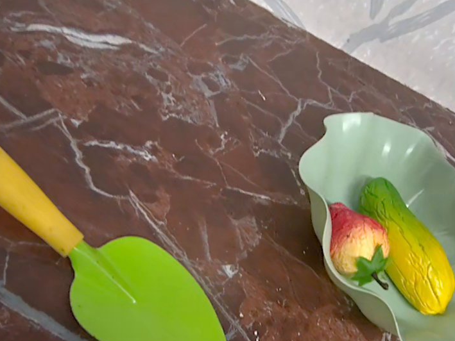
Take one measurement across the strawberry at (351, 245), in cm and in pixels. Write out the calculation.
Real span: about 4.7 cm
Edges: (330, 246), (389, 245)
Span in pixels = sqrt((389 - 330)^2 + (246 - 245)^2) = 59 px
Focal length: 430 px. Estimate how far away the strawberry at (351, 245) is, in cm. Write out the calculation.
Depth = focal length * real span / span in pixels = 430 * 4.7 / 59 = 34.3 cm
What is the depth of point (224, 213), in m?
0.352
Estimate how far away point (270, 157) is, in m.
0.411
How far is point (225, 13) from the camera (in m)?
0.501
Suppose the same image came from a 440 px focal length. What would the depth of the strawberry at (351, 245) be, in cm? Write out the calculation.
Depth = focal length * real span / span in pixels = 440 * 4.7 / 59 = 35.1 cm
